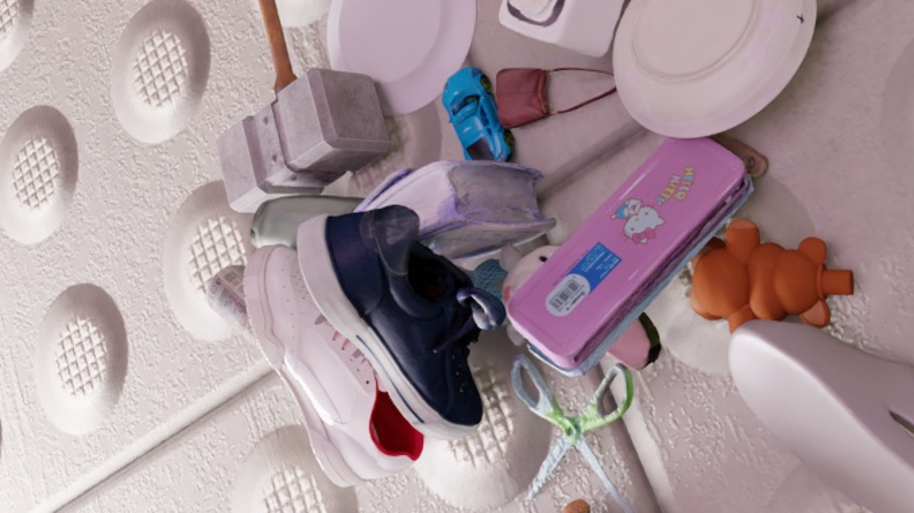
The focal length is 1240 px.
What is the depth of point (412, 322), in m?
0.930
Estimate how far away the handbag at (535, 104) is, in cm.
109.0
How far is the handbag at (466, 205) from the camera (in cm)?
105.2
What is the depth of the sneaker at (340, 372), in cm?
109.6
